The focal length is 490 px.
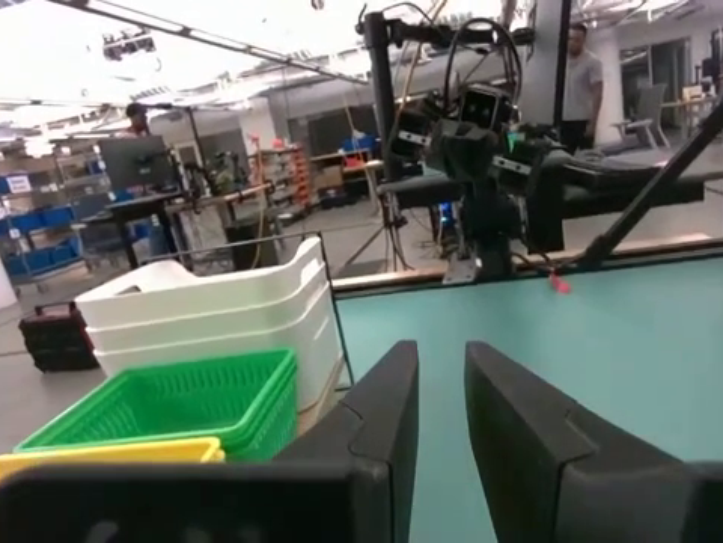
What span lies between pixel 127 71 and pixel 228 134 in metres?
1.053

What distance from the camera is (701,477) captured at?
0.033m

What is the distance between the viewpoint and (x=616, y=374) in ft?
1.372

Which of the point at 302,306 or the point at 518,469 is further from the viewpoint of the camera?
the point at 302,306

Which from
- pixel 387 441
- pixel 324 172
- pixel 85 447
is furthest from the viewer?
pixel 324 172

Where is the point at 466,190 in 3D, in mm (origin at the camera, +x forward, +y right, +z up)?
(708, 154, 118)

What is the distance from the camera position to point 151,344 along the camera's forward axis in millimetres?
428

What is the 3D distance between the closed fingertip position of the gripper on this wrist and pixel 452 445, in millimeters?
284

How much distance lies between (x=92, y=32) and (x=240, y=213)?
2151mm

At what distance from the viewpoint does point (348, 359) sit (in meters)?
0.557

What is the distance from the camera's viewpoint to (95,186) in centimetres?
490.9

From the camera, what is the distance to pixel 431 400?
42.9 cm

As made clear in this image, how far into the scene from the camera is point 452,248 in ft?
2.580

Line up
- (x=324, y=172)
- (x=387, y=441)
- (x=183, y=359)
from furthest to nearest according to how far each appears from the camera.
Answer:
(x=324, y=172)
(x=183, y=359)
(x=387, y=441)

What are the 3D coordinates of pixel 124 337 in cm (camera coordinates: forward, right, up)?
(43.0, -20.2, -5.6)

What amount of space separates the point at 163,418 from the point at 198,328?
98mm

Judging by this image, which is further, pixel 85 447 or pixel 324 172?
pixel 324 172

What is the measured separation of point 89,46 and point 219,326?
5.324 m

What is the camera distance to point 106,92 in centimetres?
480.3

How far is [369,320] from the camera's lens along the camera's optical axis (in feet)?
2.157

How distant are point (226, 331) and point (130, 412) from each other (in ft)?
0.365

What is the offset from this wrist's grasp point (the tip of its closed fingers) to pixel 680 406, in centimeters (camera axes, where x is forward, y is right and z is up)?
(24.9, 22.9, -8.5)

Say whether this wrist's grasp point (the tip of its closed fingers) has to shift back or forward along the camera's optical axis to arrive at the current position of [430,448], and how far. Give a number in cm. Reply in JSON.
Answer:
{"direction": "forward", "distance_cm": 25.9}

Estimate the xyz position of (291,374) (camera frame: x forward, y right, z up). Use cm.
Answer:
(37.1, -5.2, -7.8)

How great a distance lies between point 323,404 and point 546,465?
15.95 inches

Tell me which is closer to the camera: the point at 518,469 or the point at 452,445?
the point at 518,469

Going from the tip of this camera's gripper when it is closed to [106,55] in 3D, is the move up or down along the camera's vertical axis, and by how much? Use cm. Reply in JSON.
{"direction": "up", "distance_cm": 202.6}
